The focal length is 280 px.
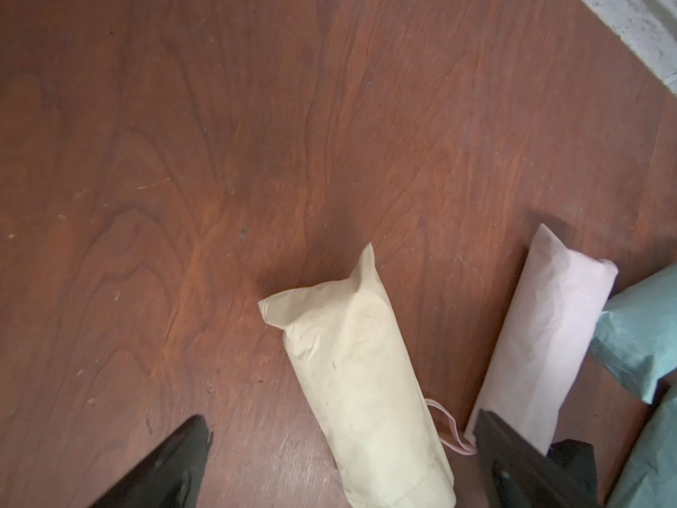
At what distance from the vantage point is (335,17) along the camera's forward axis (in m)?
0.20

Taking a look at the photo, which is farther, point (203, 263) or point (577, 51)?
point (577, 51)

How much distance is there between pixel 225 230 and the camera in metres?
0.18

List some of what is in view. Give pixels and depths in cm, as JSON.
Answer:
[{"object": "bench", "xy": [163, 175], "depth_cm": 16.8}]

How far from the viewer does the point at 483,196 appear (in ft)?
0.77

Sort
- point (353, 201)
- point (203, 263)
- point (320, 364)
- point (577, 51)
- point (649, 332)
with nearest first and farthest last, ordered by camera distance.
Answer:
point (320, 364)
point (203, 263)
point (353, 201)
point (649, 332)
point (577, 51)

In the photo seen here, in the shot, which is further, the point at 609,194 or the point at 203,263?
the point at 609,194

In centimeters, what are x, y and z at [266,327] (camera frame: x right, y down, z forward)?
(-4.6, 4.5, 18.5)

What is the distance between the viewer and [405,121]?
21.4 centimetres

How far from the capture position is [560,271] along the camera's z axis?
0.21 metres

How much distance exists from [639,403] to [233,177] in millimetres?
461

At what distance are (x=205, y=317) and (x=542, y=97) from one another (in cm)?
32.2

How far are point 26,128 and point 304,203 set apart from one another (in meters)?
0.15

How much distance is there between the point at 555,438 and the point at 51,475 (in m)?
0.39

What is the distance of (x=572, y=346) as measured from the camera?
207 mm

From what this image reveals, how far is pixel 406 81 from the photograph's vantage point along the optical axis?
214 millimetres

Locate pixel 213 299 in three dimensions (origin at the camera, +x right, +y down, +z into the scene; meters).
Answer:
(-0.077, 0.026, 0.176)

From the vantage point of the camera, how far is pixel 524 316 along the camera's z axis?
0.22m
